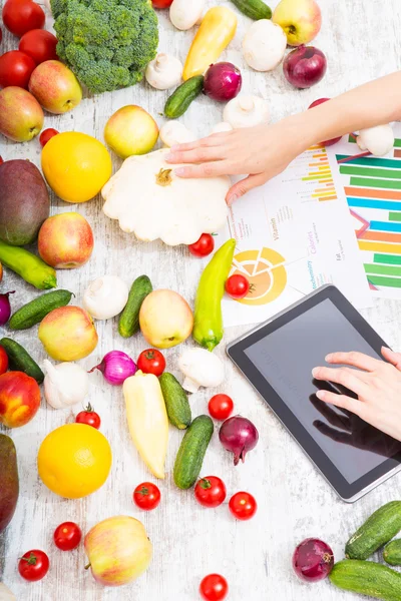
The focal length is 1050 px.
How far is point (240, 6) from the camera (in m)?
1.603
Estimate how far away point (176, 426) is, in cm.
131.2
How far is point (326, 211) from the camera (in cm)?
146.8
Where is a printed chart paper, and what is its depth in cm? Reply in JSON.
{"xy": [294, 240], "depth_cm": 144.9}
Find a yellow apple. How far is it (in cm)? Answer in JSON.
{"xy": [117, 550], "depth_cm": 120.5}
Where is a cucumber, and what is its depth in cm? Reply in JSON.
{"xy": [192, 452], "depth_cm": 128.0}
